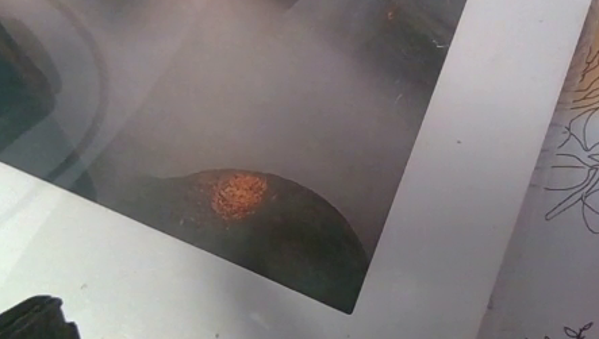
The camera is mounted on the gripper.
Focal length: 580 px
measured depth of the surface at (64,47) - 146 millimetres.
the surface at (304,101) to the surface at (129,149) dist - 44 millimetres.
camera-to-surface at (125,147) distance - 141 millimetres.
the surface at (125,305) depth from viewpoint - 137 millimetres.
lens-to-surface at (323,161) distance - 131 millimetres.
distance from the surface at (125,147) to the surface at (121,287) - 32 millimetres.
